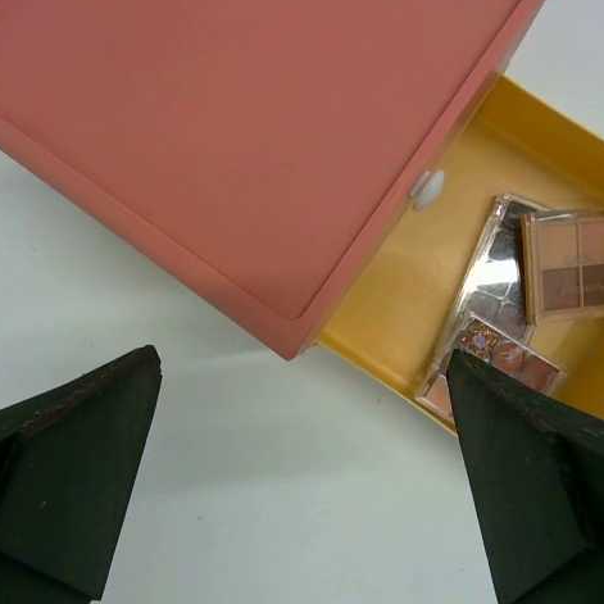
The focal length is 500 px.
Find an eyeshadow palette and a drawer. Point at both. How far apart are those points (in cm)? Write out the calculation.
Eyeshadow palette: at (578, 250), depth: about 31.1 cm
Drawer: at (518, 148), depth: about 32.9 cm
Difference across the image: about 7.6 cm
Depth difference = 32.9 - 31.1 = 1.8 cm
Distance = sqrt(difference across the image^2 + depth difference^2) = sqrt(7.6^2 + 1.8^2) = 7.8 cm
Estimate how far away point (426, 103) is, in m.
0.197
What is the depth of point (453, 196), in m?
0.333
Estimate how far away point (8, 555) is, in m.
0.079
